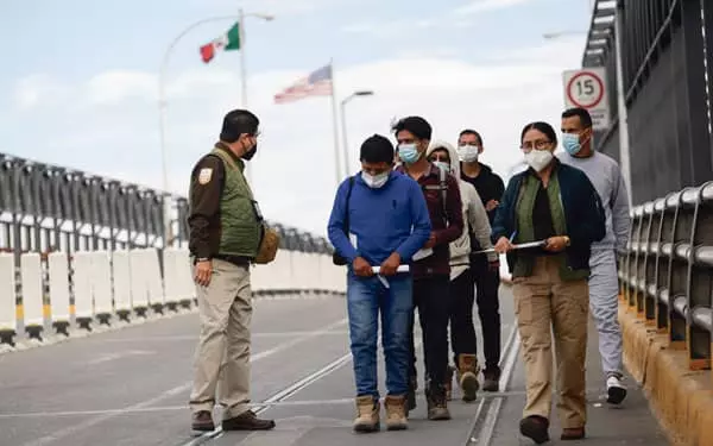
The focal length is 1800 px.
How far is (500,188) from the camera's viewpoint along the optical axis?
14547 millimetres

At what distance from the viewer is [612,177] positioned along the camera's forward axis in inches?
491

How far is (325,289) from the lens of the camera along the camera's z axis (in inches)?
2527

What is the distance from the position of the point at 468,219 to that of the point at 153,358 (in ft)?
24.4

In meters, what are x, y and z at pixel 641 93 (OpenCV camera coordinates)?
(5.17, -2.36, 32.75)

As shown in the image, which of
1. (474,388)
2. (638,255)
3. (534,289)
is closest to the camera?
(534,289)

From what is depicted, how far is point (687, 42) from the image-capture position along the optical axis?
21234 mm

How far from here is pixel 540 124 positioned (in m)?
10.8

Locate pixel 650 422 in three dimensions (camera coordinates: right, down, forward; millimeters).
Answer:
(1860, 1262, 11391)

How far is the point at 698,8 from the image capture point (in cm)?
2106

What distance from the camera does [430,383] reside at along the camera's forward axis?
12.0 m

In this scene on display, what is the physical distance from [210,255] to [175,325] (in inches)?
687

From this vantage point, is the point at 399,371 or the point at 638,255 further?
the point at 638,255

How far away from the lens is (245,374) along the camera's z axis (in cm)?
1204

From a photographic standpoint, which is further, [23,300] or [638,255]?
[23,300]

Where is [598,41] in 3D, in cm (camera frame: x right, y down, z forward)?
(574, -432, 4278)

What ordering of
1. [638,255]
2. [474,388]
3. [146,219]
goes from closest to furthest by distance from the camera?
[474,388], [638,255], [146,219]

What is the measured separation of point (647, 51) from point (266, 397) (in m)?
16.0

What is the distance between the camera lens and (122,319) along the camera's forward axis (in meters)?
29.7

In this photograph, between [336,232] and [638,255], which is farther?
[638,255]

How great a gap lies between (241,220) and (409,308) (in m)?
1.27

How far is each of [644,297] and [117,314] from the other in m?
15.6

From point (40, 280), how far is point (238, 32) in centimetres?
3409
